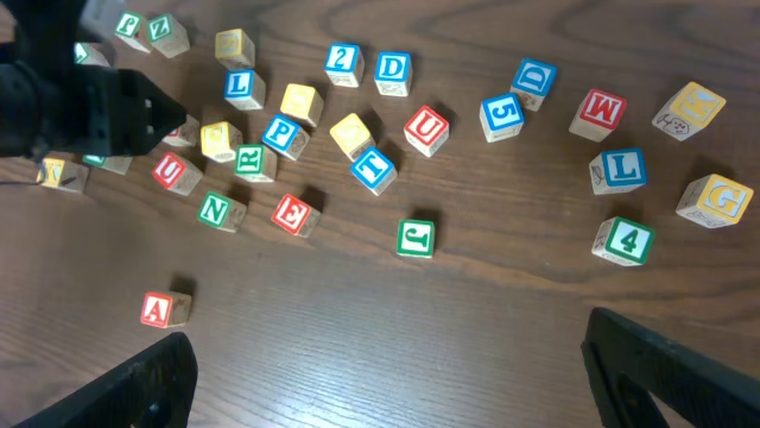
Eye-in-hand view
Q1. Left or right: which direction should I push the cube @ (x=602, y=106) to widen its gap from the photo's centre line?
A1. right

Q2. If this image were projected onto a see-through screen, is the blue-lettered block @ (x=615, y=167) on the right or left for viewers behind the screen?
A2. left

Q3. Would the blue-lettered block @ (x=615, y=167) survive a crop that discards the right half of the image?
A3. no

